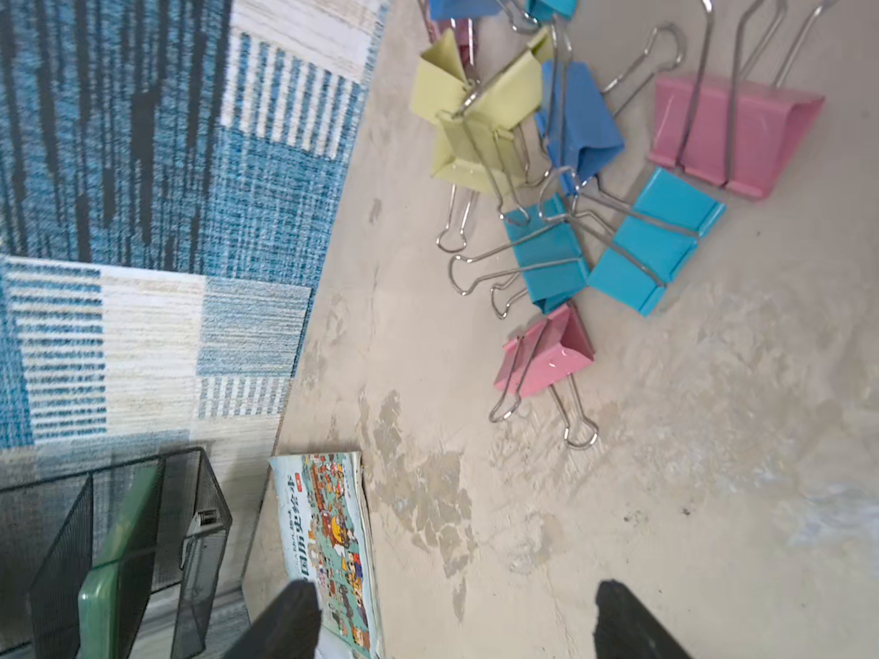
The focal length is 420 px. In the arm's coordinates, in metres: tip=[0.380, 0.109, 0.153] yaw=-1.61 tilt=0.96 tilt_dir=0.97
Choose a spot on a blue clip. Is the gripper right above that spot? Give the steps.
Blue clip: at (559, 281)
Going straight down, the gripper lands at: (704, 493)
Offset right in the picture: about -0.064 m
Offset up in the picture: about 0.092 m
Picture right, in the arm's axes = (cos(yaw), sin(yaw)) = (cos(-1.61), sin(-1.61)) = (-0.039, -0.999)
Picture up, in the arm's axes = (-sin(yaw), cos(yaw)) = (0.999, -0.039)
Move = offset right * picture right + offset up * picture up = -0.064 * (-0.039, -0.999) + 0.092 * (0.999, -0.039) = (0.094, 0.060) m
Target = tip + move = (0.380, 0.109) + (0.094, 0.060) = (0.474, 0.169) m
Length of the move = sqrt(0.094^2 + 0.060^2) = 0.112 m
Lined up (within 0.02 m)? 0.112 >= 0.02, so no
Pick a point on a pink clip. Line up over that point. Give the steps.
Pink clip: at (564, 356)
Going straight down, the gripper lands at: (704, 493)
Offset right in the picture: about -0.059 m
Offset up in the picture: about 0.056 m
Picture right, in the arm's axes = (cos(yaw), sin(yaw)) = (cos(-1.61), sin(-1.61)) = (-0.039, -0.999)
Picture up, in the arm's axes = (-sin(yaw), cos(yaw)) = (0.999, -0.039)
Move = offset right * picture right + offset up * picture up = -0.059 * (-0.039, -0.999) + 0.056 * (0.999, -0.039) = (0.058, 0.057) m
Target = tip + move = (0.380, 0.109) + (0.058, 0.057) = (0.438, 0.166) m
Length of the move = sqrt(0.058^2 + 0.057^2) = 0.081 m
Lined up to begin with (within 0.02 m)? 0.081 >= 0.02, so no
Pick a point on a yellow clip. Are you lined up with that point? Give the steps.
Yellow clip: at (439, 86)
Going straight down, the gripper lands at: (704, 493)
Offset right in the picture: about -0.134 m
Offset up in the picture: about 0.209 m
Picture right, in the arm's axes = (cos(yaw), sin(yaw)) = (cos(-1.61), sin(-1.61)) = (-0.039, -0.999)
Picture up, in the arm's axes = (-sin(yaw), cos(yaw)) = (0.999, -0.039)
Move = offset right * picture right + offset up * picture up = -0.134 * (-0.039, -0.999) + 0.209 * (0.999, -0.039) = (0.214, 0.126) m
Target = tip + move = (0.380, 0.109) + (0.214, 0.126) = (0.594, 0.235) m
Length of the move = sqrt(0.214^2 + 0.126^2) = 0.248 m
Lined up (within 0.02 m)? 0.248 >= 0.02, so no
